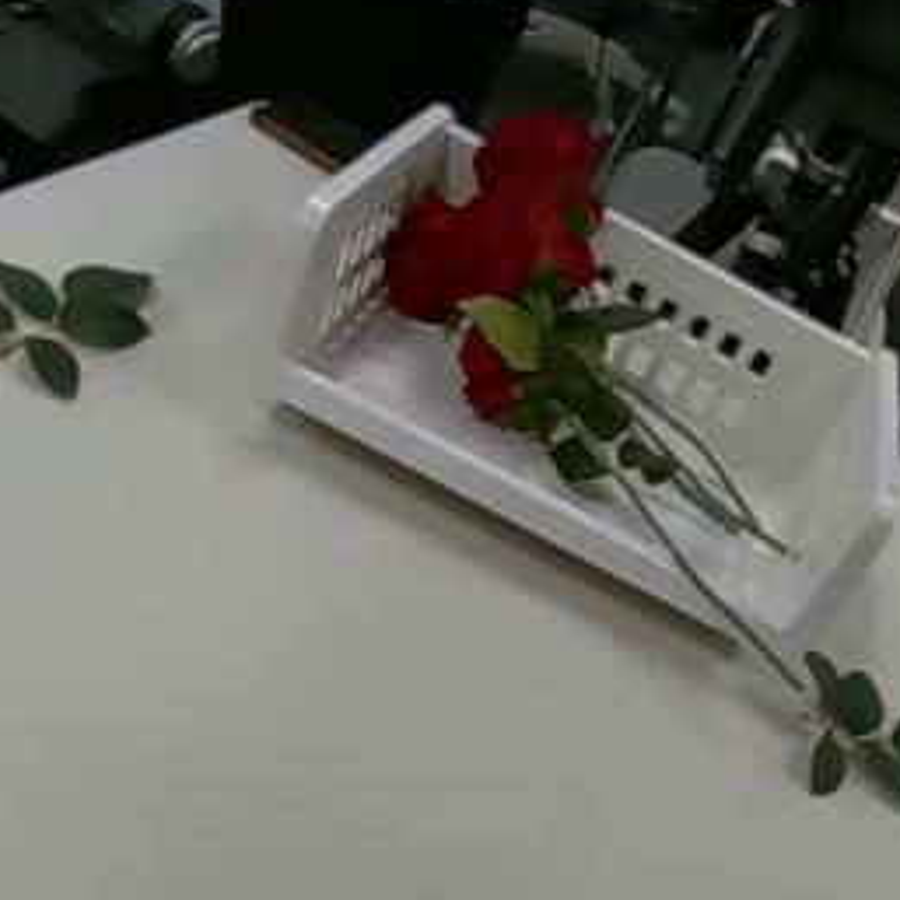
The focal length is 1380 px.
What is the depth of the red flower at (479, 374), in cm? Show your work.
Physical size ≈ 4.9 cm
Opposite edges: (461, 351), (509, 411)
Apparent size = √((509 − 461)² + (411 − 351)²) = 77 px
Distance from the camera = focal length × physical size ÷ apparent size = 1380 × 4.9 ÷ 77 = 87.8 cm
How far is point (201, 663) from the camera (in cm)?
62.0
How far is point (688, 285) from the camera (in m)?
0.95
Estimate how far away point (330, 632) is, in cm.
67.5
